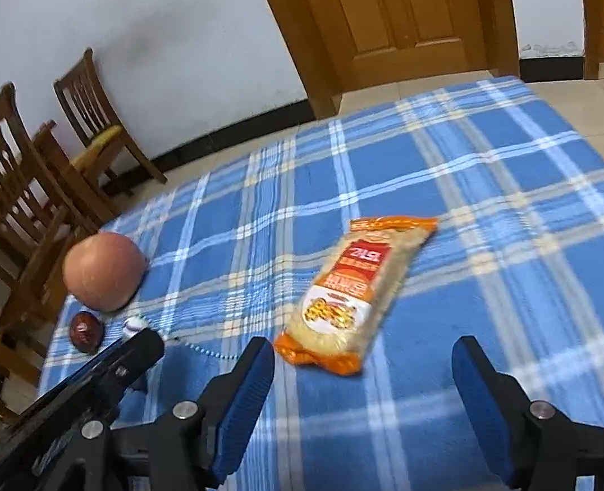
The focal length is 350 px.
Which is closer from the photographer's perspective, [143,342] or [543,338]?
[543,338]

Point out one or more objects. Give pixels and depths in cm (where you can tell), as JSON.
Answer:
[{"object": "orange snack packet", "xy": [358, 291], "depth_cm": 16.2}, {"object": "blue plaid tablecloth", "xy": [473, 426]}]

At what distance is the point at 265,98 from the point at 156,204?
4.403ft

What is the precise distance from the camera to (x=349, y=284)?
6.57 inches

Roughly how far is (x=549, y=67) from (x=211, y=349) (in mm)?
1697

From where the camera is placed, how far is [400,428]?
0.429 ft

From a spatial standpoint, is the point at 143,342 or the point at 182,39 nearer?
the point at 143,342

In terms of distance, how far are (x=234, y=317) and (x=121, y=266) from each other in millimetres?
124

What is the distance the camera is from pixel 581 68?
1.042 m

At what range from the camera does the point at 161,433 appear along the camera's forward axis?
6.9 centimetres

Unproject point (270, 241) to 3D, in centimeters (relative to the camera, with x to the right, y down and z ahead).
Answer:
(-2.3, -0.3, 24.5)

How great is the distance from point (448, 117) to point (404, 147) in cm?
5.2

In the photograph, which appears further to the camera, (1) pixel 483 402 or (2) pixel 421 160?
(2) pixel 421 160

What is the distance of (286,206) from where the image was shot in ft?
0.869

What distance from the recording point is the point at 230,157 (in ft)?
5.642

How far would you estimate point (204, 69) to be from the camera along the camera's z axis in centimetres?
146.3

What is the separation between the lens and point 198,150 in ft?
6.041

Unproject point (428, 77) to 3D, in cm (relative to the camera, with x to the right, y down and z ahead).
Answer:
(60.5, -85.5, 150.6)
